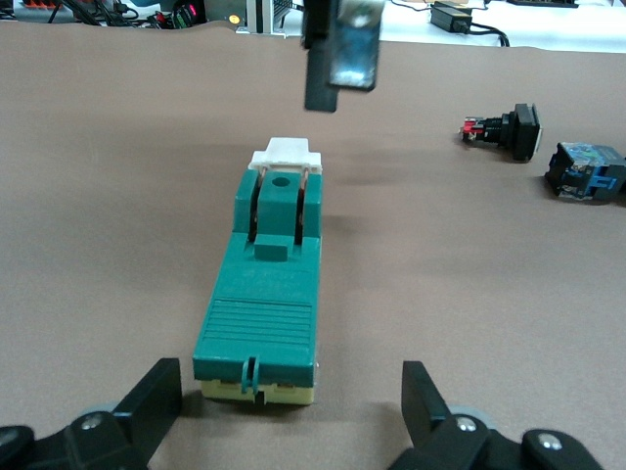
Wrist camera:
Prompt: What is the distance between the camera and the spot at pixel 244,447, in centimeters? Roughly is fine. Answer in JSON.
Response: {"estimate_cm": 14}

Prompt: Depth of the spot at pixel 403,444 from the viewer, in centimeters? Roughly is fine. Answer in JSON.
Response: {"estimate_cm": 14}

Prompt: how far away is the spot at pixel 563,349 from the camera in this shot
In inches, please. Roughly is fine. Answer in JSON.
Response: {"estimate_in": 7}

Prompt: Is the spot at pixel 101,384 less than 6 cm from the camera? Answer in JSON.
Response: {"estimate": false}

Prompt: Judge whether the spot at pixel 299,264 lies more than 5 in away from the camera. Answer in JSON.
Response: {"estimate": true}

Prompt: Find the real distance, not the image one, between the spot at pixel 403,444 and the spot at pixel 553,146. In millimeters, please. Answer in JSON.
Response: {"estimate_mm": 331}

